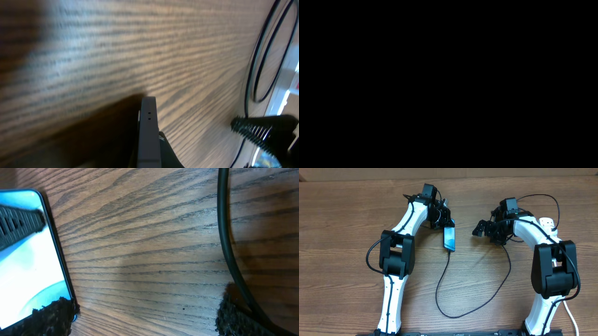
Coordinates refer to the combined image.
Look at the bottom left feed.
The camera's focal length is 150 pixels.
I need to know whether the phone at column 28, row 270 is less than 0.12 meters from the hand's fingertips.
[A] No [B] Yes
A
